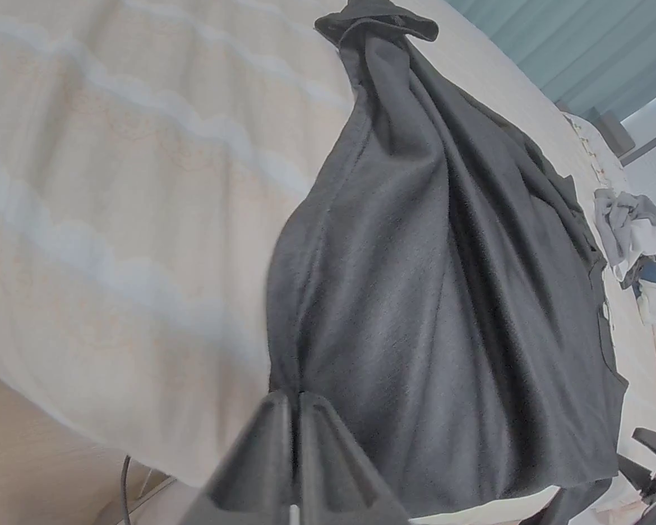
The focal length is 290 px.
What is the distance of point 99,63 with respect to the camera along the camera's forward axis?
0.306 ft

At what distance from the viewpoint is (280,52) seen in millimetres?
157

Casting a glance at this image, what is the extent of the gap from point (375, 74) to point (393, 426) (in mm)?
198

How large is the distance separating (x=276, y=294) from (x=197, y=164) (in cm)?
6.1

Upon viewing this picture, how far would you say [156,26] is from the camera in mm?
116

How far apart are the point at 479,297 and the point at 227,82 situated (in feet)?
0.594

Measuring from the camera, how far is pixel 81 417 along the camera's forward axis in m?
0.072

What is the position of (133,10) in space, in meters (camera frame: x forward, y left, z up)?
(0.111, 0.110, 0.149)

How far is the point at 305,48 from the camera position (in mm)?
172

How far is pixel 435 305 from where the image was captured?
0.124 m

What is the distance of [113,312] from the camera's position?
0.259ft

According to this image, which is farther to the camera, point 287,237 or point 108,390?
point 287,237

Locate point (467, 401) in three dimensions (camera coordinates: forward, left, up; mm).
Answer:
(133, -71, -70)

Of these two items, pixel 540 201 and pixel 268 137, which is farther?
pixel 540 201

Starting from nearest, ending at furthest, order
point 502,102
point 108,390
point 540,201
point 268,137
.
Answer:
point 108,390
point 268,137
point 540,201
point 502,102

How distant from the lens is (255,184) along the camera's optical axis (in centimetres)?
11.6

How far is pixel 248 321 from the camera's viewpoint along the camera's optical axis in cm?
10.0

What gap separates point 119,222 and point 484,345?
18.5cm

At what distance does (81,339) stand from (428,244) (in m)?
0.142

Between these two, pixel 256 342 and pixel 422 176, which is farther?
pixel 422 176

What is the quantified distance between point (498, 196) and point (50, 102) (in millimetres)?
286

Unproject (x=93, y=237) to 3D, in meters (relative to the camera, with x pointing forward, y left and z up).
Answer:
(0.079, 0.079, 0.008)

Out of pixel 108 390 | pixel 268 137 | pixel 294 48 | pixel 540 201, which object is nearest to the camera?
pixel 108 390
